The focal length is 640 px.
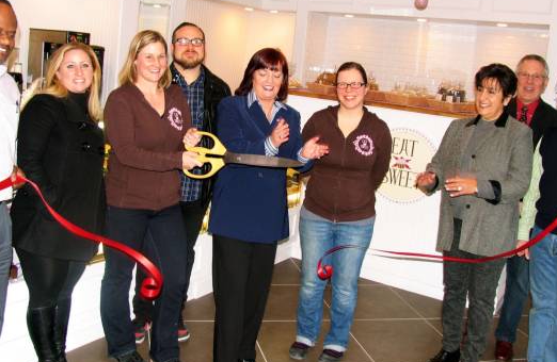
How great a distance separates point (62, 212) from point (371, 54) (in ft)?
20.3

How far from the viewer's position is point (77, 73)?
2.53 m

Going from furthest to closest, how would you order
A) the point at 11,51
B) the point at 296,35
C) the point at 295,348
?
1. the point at 296,35
2. the point at 295,348
3. the point at 11,51

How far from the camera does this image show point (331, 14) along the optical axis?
7.92 meters

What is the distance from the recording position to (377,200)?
4690 millimetres

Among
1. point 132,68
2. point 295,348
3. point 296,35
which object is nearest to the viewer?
point 132,68

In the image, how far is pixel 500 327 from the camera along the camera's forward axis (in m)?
3.60

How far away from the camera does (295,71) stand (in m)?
7.67

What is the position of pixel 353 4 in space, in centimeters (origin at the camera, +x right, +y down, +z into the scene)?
(86, -202, 741)

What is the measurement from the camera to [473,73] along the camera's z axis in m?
7.62

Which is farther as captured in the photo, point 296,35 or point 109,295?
point 296,35

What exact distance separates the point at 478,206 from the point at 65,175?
5.99 feet

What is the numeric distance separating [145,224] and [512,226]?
170cm

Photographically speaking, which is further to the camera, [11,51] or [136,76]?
[136,76]

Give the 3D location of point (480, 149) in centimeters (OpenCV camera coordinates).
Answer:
(94, -15, 300)

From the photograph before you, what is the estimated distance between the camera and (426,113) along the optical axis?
4.44 m

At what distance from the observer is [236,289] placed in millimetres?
2872

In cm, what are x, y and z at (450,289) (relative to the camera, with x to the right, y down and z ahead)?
(85, 54, 315)

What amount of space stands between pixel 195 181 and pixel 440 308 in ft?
6.74

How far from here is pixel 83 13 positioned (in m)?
5.68

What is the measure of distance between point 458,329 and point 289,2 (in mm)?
5426

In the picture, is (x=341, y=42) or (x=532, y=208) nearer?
(x=532, y=208)

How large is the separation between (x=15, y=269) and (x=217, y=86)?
4.22 feet
